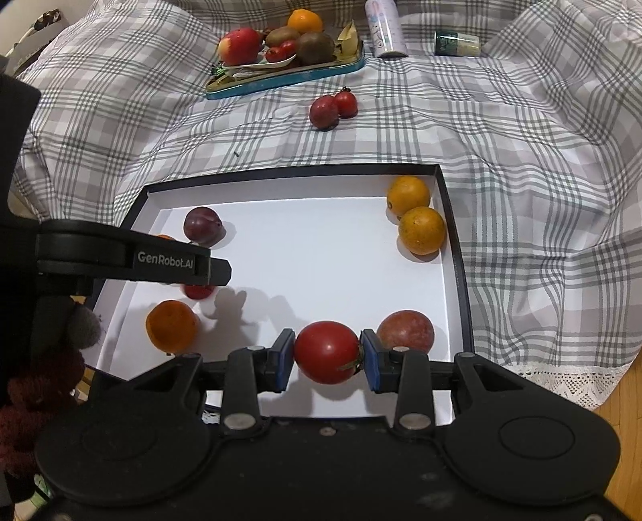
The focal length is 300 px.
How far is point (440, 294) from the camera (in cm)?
23.0
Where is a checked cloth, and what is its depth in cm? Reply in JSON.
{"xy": [531, 129], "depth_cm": 30.6}
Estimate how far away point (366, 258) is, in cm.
25.8
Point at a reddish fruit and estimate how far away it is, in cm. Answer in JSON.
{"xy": [326, 348], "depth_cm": 12.8}
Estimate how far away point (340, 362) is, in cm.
12.7
